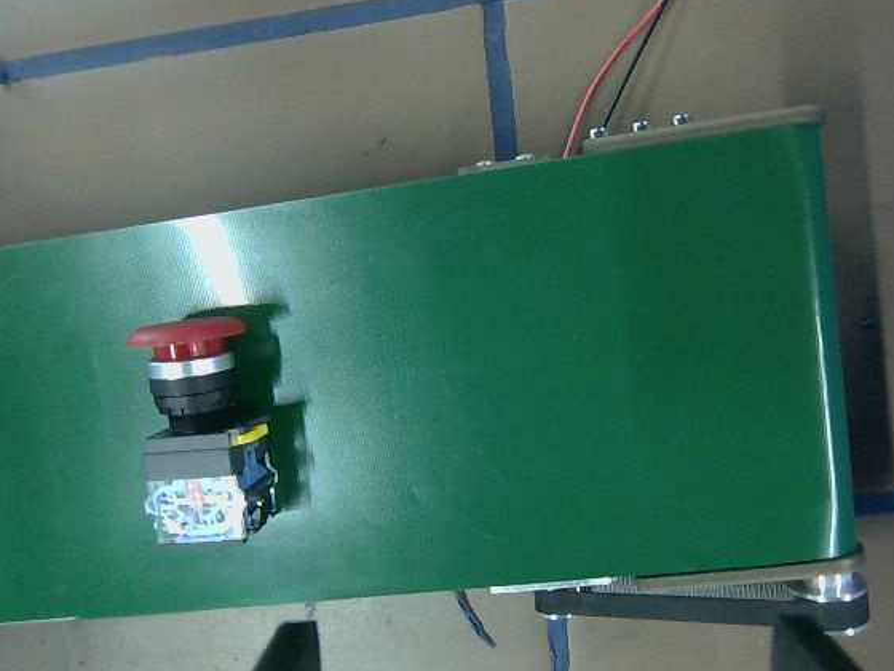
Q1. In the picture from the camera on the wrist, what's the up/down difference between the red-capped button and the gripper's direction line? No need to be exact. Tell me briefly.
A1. Jog 0.06 metres up.

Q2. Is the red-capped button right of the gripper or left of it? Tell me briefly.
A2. For the red-capped button, it's left.

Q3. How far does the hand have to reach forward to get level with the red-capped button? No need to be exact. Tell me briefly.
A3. Roughly 0.11 metres ahead of the tips.

